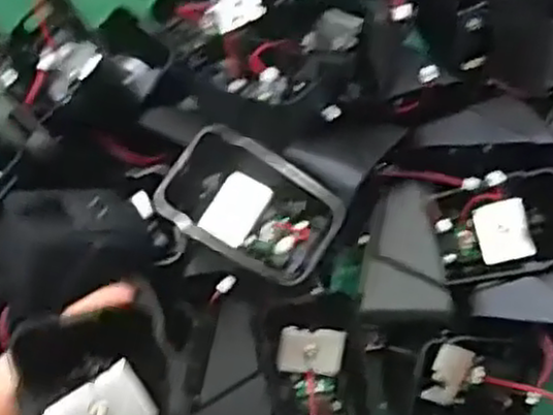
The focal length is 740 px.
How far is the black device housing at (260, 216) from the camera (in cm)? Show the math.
Opposite edges: (176, 159), (326, 252)
Physical size ≈ 7.4 cm
Size in pixels = √((326 − 176)² + (252 − 159)²) = 176 px
Depth = focal length × physical size / size in pixels = 740 × 7.4 / 176 = 31.1 cm
